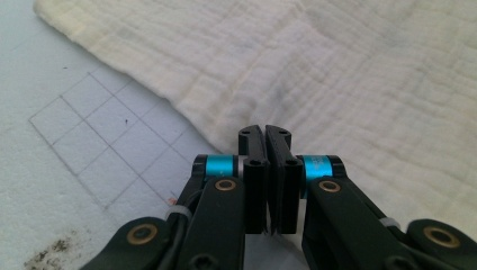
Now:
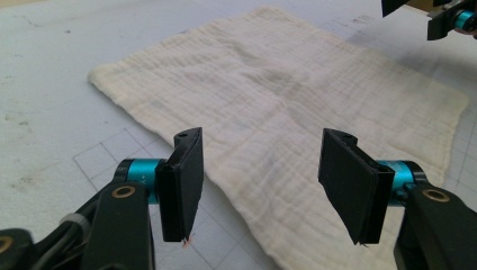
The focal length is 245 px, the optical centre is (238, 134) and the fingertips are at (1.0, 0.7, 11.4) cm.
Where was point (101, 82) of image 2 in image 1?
[50, 13]
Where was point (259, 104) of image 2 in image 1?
[265, 11]
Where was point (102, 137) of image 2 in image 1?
[62, 88]
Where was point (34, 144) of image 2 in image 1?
out of view
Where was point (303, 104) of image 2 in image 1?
[330, 1]
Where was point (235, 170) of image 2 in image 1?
[234, 120]
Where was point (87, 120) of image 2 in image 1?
[41, 69]
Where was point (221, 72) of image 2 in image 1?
out of view
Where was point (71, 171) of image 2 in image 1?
[28, 137]
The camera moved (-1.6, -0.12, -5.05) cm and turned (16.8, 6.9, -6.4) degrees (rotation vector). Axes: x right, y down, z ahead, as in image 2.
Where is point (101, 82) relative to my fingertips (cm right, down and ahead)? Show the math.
Match in image 1: (50, 13)
Lens distortion: small
Without the rotation = (50, 13) rotated by (-16.8, -6.9, 6.4) degrees = (34, 65)
Shift in x = 34 - 101 = -67 px
Pixels from centre = 34 - 238 = -204 px
Depth = (focal length · move right - pixels from centre · move ahead) / shift = (245 · (-1.6) - (-204) · (-5.05)) / (-67) = (-392 - 1030.2) / (-67) = -1422.2 / (-67) = 21.2 cm
Right of the camera ≈ -12.0 cm
Down from the camera ≈ -4.6 cm
From the fingertips = (right, down, depth) - fingertips = (-12.0, -4.6, 21.2) - (1.0, 0.7, 11.4) = (-13.0, -5.3, 9.8) cm
Would the fingertips close on that exact spot? no
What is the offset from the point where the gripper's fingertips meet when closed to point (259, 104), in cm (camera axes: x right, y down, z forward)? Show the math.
Match in image 1: (265, 11)
Lens distortion: small
Without the rotation = (265, 11) rotated by (-16.8, -6.9, 6.4) degrees = (243, 94)
Shift in x = 243 - 259 = -16 px
Pixels from centre = 243 - 238 = 5 px
Depth = (focal length · move right - pixels from centre · move ahead) / shift = (245 · (-1.6) - 5 · (-5.05)) / (-16) = (-392 - (-25.25)) / (-16) = -366.75 / (-16) = 22.9 cm
Right of the camera = (x - centre x) · depth / focal length = (259 - 238) · 22.9 / 245 = 2.0 cm
Down from the camera = (y - centre y) · depth / focal length = (104 - 134) · 22.9 / 245 = -2.8 cm
From the fingertips = (right, down, depth) - fingertips = (2.0, -2.8, 22.9) - (1.0, 0.7, 11.4) = (1.0, -3.5, 11.5) cm
Would the fingertips close on that exact spot? no
